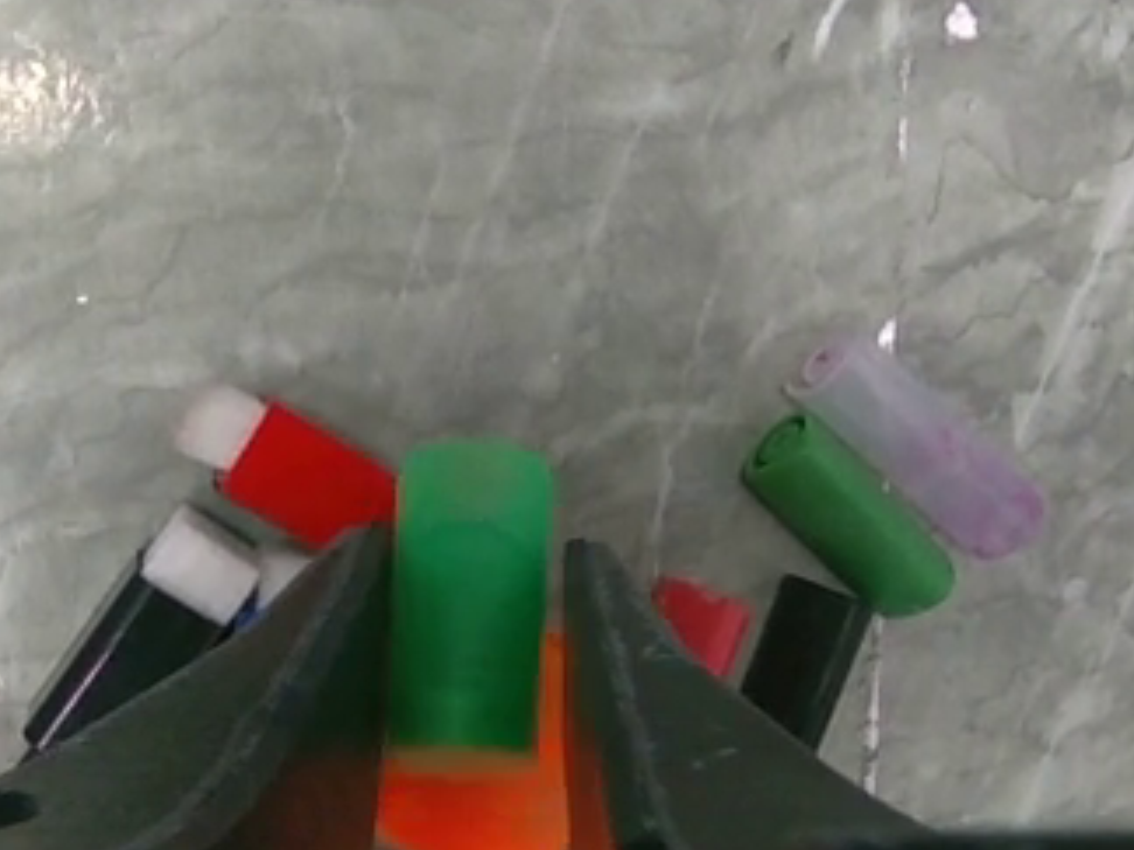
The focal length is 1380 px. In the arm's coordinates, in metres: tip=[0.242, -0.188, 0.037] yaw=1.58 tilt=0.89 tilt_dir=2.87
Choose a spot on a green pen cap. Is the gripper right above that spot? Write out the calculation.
Green pen cap: at (470, 606)
Spot straight below the gripper: (479, 566)
Offset right in the picture ≈ -0.008 m
Offset up in the picture ≈ 0.001 m
Picture right, in the arm's axes = (cos(yaw), sin(yaw)) = (cos(1.58), sin(1.58)) = (-0.009, 1.000)
Picture up, in the arm's axes = (-sin(yaw), cos(yaw)) = (-1.000, -0.009)
Move = offset right · picture right + offset up · picture up = -0.008 · (-0.009, 1.000) + 0.001 · (-1.000, -0.009) = (-0.001, -0.008) m
Target = tip + move = (0.242, -0.188) + (-0.001, -0.008) = (0.241, -0.196) m
Length of the move = √((-0.001)² + (-0.008)²) = 0.008 m
Lined up (within 0.02 m)? 0.008 < 0.02, so yes
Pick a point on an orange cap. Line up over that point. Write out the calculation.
Orange cap: at (470, 823)
Spot straight below the gripper: (479, 566)
Offset right in the picture ≈ 0.003 m
Offset up in the picture ≈ -0.034 m
Picture right, in the arm's axes = (cos(yaw), sin(yaw)) = (cos(1.58), sin(1.58)) = (-0.009, 1.000)
Picture up, in the arm's axes = (-sin(yaw), cos(yaw)) = (-1.000, -0.009)
Move = offset right · picture right + offset up · picture up = 0.003 · (-0.009, 1.000) + (-0.034) · (-1.000, -0.009) = (0.034, 0.003) m
Target = tip + move = (0.242, -0.188) + (0.034, 0.003) = (0.276, -0.185) m
Length of the move = √(0.034² + 0.003²) = 0.034 m
Lined up before the move (within 0.02 m)? 0.034 ≥ 0.02, so no
